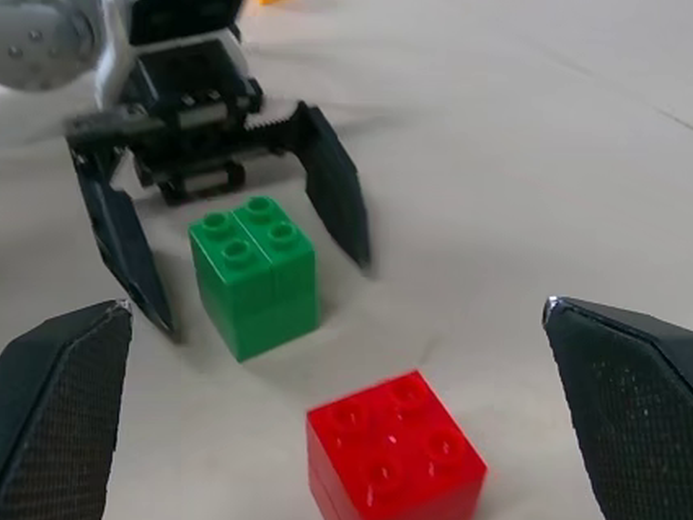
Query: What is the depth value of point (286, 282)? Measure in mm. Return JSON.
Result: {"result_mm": 200}
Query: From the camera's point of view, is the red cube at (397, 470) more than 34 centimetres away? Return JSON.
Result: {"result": false}
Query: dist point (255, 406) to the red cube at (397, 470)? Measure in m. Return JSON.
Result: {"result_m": 0.065}
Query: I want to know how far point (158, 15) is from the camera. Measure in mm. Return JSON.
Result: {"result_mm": 213}
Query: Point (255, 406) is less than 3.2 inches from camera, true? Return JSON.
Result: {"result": false}
